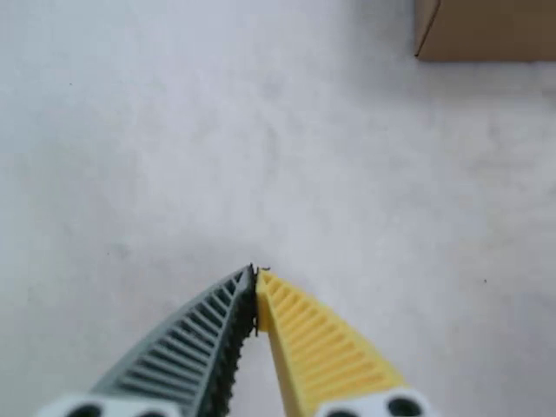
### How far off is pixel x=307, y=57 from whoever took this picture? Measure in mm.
186 mm.

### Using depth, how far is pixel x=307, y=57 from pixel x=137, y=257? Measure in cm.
Estimated: 11.9 cm.

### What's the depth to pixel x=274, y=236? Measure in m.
About 0.163 m.

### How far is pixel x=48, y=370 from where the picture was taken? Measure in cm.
15.4 cm from the camera.

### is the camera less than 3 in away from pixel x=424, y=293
No

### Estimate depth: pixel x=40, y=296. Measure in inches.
Depth: 6.4 in.

